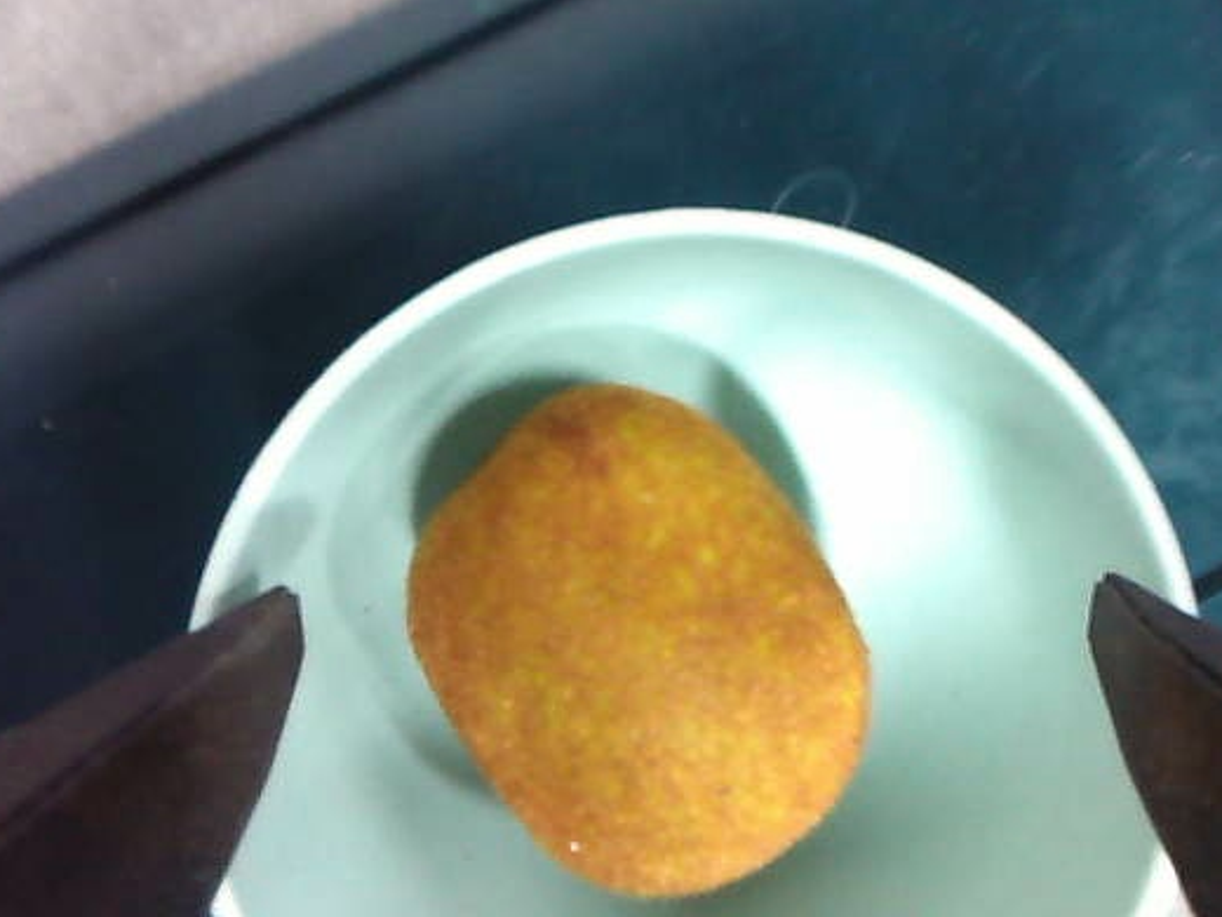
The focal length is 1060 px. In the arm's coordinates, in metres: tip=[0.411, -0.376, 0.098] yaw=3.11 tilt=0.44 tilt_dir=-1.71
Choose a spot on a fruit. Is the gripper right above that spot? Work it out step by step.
Fruit: at (635, 640)
Spot straight below the gripper: (701, 584)
Error right in the picture ≈ -0.010 m
Error up in the picture ≈ -0.007 m
Picture right, in the arm's axes = (cos(yaw), sin(yaw)) = (cos(3.11), sin(3.11)) = (-1.000, 0.032)
Picture up, in the arm's axes = (-sin(yaw), cos(yaw)) = (-0.032, -1.000)
Move = error right * picture right + error up * picture up = -0.010 * (-1.000, 0.032) + (-0.007) * (-0.032, -1.000) = (0.010, 0.007) m
Target = tip + move = (0.411, -0.376) + (0.010, 0.007) = (0.421, -0.369) m
Length of the move = sqrt(0.010^2 + 0.007^2) = 0.012 m
Lined up (within 0.02 m)? 0.012 < 0.02, so yes
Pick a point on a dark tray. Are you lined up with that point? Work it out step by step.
Dark tray: at (635, 92)
Spot straight below the gripper: (701, 584)
Error right in the picture ≈ -0.010 m
Error up in the picture ≈ 0.082 m
Picture right, in the arm's axes = (cos(yaw), sin(yaw)) = (cos(3.11), sin(3.11)) = (-1.000, 0.032)
Picture up, in the arm's axes = (-sin(yaw), cos(yaw)) = (-0.032, -1.000)
Move = error right * picture right + error up * picture up = -0.010 * (-1.000, 0.032) + 0.082 * (-0.032, -1.000) = (0.007, -0.082) m
Target = tip + move = (0.411, -0.376) + (0.007, -0.082) = (0.418, -0.458) m
Length of the move = sqrt(0.007^2 + (-0.082)^2) = 0.082 m
Lined up (within 0.02 m)? 0.082 >= 0.02, so no
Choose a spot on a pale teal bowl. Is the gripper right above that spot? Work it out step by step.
Pale teal bowl: at (990, 497)
Spot straight below the gripper: (701, 584)
Error right in the picture ≈ 0.045 m
Error up in the picture ≈ 0.010 m
Picture right, in the arm's axes = (cos(yaw), sin(yaw)) = (cos(3.11), sin(3.11)) = (-1.000, 0.032)
Picture up, in the arm's axes = (-sin(yaw), cos(yaw)) = (-0.032, -1.000)
Move = error right * picture right + error up * picture up = 0.045 * (-1.000, 0.032) + 0.010 * (-0.032, -1.000) = (-0.045, -0.009) m
Target = tip + move = (0.411, -0.376) + (-0.045, -0.009) = (0.366, -0.385) m
Length of the move = sqrt((-0.045)^2 + (-0.009)^2) = 0.046 m
Lined up (within 0.02 m)? 0.046 >= 0.02, so no
